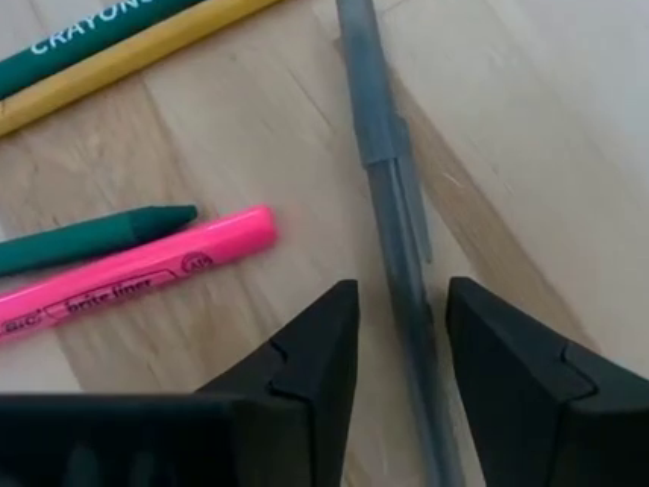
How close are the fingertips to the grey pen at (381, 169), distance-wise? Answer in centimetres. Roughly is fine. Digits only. 3
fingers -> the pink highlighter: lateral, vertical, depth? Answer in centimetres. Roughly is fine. left by 6, up by 1, back by 1
